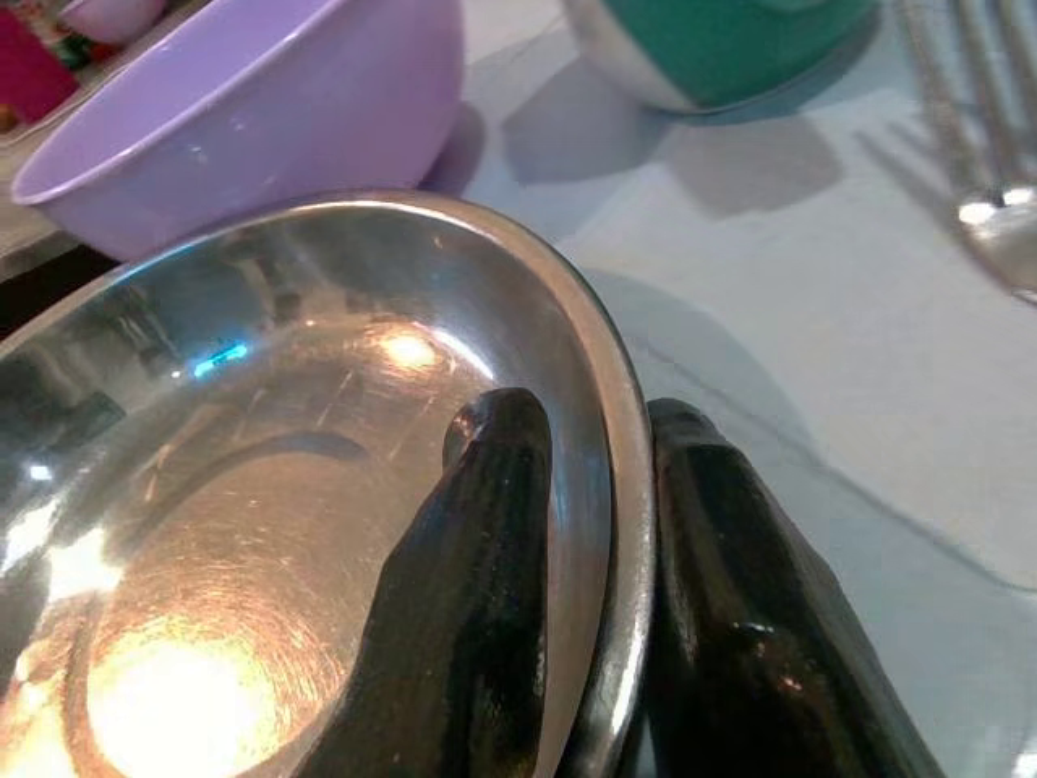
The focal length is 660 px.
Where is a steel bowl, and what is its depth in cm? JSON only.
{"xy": [224, 417], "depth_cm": 16.8}
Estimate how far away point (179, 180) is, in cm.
15.9
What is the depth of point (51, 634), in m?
0.147
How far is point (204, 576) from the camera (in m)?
0.141
